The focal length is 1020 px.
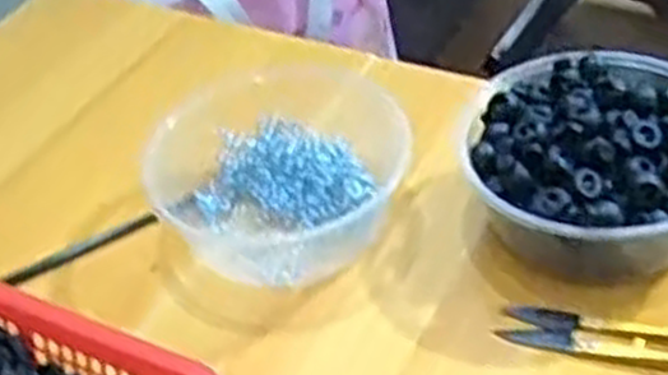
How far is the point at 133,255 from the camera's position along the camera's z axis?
576mm

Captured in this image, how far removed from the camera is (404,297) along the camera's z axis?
0.537 metres

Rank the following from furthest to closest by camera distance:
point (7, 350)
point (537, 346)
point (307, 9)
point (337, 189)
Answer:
point (307, 9) → point (337, 189) → point (537, 346) → point (7, 350)

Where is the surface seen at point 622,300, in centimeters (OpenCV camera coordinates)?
(14.3, 5.6, 51.2)

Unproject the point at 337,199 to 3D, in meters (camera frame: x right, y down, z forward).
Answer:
(0.002, 0.007, 0.573)

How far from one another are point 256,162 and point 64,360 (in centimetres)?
18.5

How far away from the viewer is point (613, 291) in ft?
1.690

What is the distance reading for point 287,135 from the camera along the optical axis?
596mm

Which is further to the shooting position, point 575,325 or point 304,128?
point 304,128

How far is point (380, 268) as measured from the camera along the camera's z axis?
21.79 inches

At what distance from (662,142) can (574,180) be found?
0.160ft

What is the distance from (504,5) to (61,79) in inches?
39.42

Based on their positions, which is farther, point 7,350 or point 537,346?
point 537,346

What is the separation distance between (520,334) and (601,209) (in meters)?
0.074

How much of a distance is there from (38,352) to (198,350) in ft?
0.311

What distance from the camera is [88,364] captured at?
0.446 meters

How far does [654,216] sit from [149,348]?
0.241m

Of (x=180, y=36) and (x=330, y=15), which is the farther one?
(x=330, y=15)

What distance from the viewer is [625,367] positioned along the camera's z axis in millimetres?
484

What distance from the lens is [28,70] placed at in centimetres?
75.7

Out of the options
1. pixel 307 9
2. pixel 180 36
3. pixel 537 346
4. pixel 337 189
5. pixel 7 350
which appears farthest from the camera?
pixel 307 9

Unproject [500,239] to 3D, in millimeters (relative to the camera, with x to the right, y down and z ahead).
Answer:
(87, 27, 540)

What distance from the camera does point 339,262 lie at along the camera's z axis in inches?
21.71
